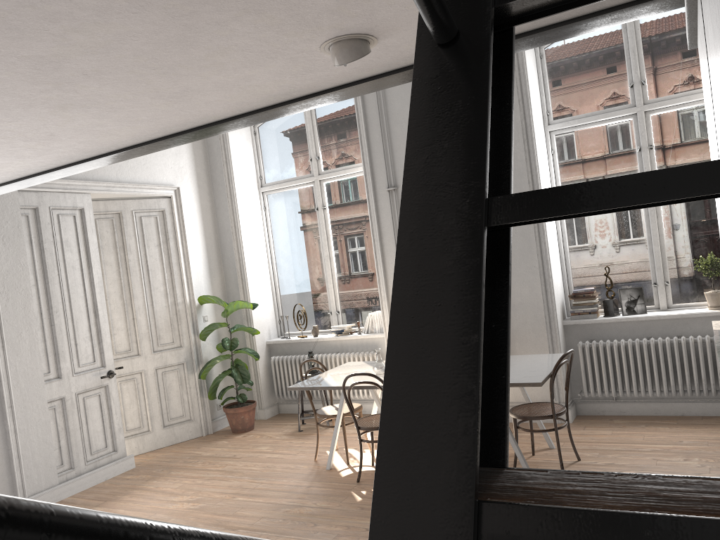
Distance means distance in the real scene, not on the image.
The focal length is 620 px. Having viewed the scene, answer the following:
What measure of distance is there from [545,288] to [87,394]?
4537 mm

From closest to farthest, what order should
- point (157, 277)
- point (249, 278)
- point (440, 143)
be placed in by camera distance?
point (440, 143) → point (157, 277) → point (249, 278)

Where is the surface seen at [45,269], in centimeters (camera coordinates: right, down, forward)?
(-291, -5, 577)

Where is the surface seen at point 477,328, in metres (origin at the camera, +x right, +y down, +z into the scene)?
(0.09, 0.04, 0.47)

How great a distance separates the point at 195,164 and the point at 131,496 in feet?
12.9

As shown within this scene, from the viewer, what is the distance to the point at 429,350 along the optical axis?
49cm

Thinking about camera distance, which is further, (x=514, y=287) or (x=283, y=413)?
(x=283, y=413)

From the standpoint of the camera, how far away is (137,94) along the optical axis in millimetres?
2156

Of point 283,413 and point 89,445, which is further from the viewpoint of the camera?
point 283,413

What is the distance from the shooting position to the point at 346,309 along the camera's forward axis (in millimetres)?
7643

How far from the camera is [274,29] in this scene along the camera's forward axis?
1738 millimetres

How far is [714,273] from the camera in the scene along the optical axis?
5.51 meters

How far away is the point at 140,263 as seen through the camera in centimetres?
698

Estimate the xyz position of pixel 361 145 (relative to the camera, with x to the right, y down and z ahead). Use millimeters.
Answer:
(19, -1410, 6789)

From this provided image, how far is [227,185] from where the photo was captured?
7684 mm

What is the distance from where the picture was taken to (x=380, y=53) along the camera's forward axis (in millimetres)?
2057

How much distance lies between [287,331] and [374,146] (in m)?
2.75

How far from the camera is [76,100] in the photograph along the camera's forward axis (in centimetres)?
213

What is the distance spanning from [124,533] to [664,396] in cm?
625

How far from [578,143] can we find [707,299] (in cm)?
190

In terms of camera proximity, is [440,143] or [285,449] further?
[285,449]

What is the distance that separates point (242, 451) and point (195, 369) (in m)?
1.31

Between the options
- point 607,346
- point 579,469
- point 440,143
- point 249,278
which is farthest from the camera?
point 249,278
